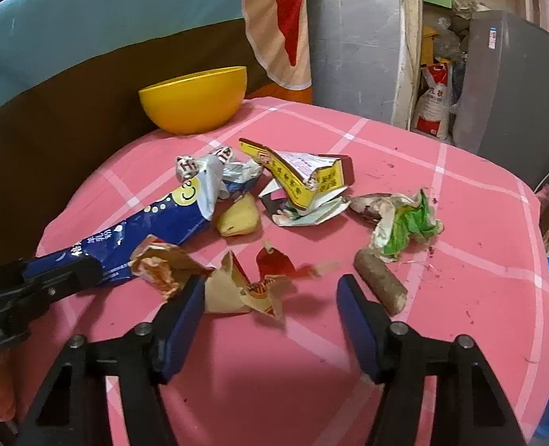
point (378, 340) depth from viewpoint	0.07 m.
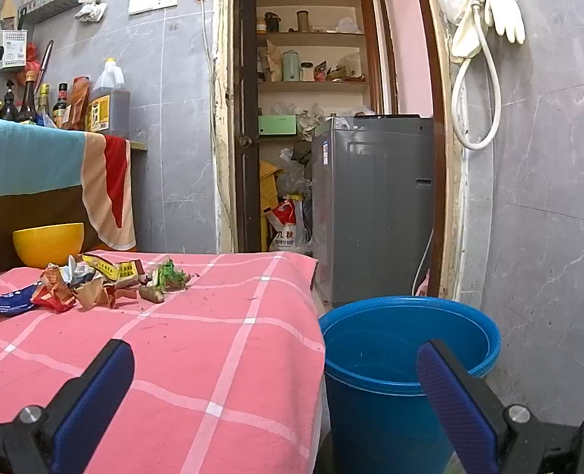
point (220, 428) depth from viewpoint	0.17 m.
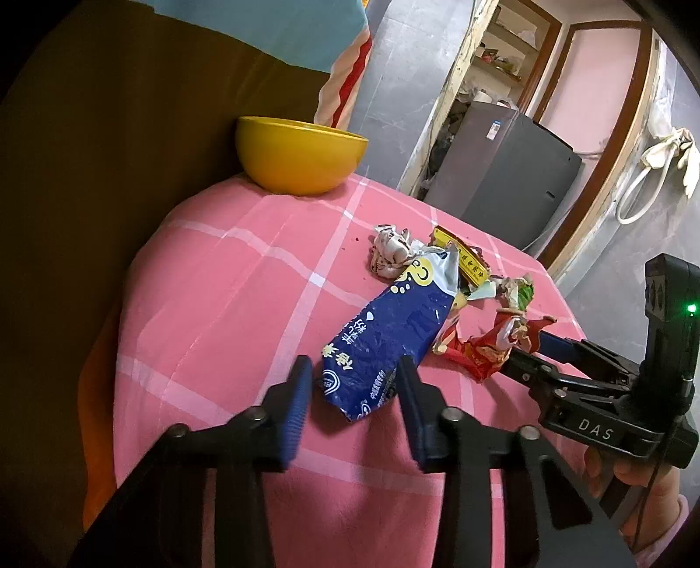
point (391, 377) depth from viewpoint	0.12 m.
